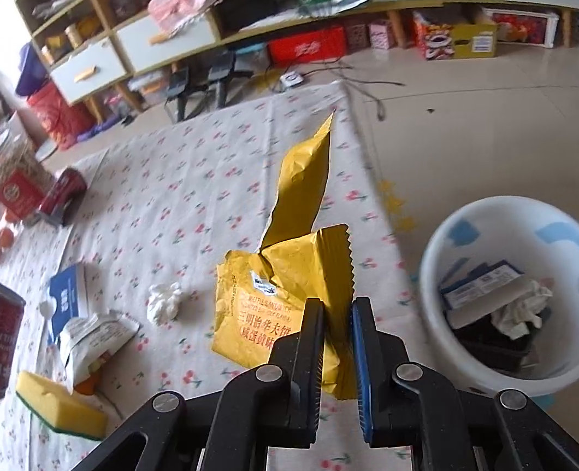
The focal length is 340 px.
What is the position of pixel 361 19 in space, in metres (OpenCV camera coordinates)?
(0.240, -0.795, 1.039)

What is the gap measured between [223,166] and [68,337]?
0.848ft

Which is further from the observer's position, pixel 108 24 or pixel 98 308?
pixel 108 24

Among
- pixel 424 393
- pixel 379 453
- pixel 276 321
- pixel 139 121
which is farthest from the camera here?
pixel 139 121

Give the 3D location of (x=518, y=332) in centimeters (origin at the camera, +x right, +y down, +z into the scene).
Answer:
(22.8, 10.3, 27.5)

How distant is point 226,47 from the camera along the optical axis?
1102 mm

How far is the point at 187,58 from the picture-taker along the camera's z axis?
1131 mm

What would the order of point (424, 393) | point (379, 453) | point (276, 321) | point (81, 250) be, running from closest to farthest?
point (424, 393)
point (276, 321)
point (379, 453)
point (81, 250)

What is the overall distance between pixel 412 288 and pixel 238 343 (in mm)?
148

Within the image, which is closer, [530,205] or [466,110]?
[530,205]

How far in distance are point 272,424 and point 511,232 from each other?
33.0cm

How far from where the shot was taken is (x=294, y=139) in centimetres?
37.9

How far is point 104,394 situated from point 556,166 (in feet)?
3.114

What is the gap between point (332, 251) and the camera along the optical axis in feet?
0.379

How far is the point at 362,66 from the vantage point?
104.4 centimetres

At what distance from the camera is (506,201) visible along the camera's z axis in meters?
0.274

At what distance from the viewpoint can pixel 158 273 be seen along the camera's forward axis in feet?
1.067

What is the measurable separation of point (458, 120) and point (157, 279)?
0.821 m

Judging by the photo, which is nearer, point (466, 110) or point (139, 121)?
point (466, 110)

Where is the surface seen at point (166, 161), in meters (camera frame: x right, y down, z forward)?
(-0.170, -0.099, 0.432)

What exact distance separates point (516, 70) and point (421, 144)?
22.12 inches

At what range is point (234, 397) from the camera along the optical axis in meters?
0.071

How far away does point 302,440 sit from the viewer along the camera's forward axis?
0.218 ft
